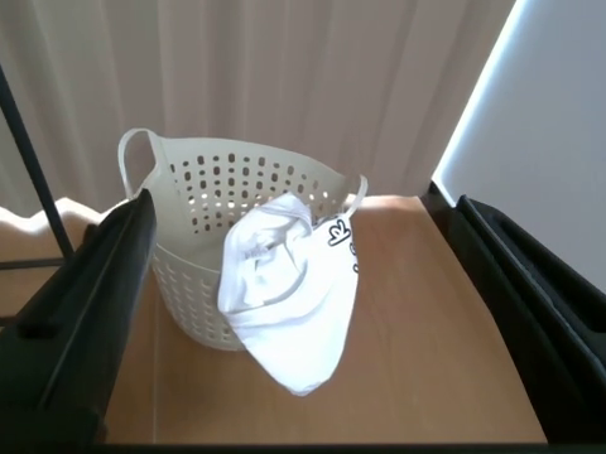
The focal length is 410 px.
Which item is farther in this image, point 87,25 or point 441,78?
point 441,78

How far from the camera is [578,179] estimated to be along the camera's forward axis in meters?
0.838

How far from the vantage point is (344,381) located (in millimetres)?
895

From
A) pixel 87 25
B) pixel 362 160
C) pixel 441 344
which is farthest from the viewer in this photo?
pixel 362 160

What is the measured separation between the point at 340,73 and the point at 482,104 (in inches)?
15.20

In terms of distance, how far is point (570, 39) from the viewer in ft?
2.737

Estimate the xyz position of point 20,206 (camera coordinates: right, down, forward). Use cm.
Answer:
(-74.6, -5.5, 104.1)

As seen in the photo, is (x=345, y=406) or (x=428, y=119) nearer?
(x=345, y=406)

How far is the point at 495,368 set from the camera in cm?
97.1

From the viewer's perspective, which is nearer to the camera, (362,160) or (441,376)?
(441,376)

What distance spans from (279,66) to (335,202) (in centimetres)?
35.5

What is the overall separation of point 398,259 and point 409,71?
497 millimetres

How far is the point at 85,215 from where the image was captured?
3.703 feet

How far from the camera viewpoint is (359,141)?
1174mm

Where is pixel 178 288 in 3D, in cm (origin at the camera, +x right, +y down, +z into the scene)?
(-22.4, 11.1, 73.3)

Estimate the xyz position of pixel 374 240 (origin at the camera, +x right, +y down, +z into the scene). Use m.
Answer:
(0.208, 0.039, 1.223)

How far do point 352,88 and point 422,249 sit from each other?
0.500 m

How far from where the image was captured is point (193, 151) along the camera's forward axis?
897 millimetres

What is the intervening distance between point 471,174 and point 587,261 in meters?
0.397

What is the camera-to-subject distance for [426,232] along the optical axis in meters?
1.278

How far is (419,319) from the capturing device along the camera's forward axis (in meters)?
1.041

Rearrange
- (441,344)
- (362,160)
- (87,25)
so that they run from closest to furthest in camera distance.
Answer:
(87,25) → (441,344) → (362,160)

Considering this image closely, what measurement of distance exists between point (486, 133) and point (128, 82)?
0.892 m
